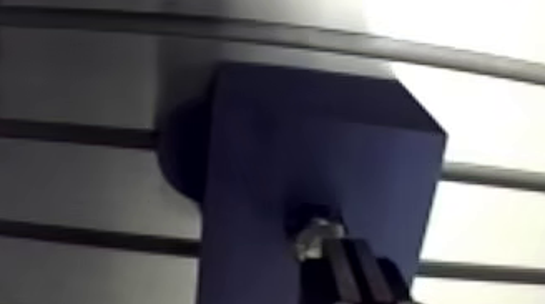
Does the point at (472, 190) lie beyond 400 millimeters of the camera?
No
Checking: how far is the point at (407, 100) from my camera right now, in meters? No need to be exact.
0.23 meters
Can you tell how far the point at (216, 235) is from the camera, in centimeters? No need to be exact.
20 centimeters
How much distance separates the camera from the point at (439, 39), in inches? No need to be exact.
10 inches
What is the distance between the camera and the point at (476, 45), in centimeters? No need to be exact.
26 centimeters
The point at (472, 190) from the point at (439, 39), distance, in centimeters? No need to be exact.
7 centimeters
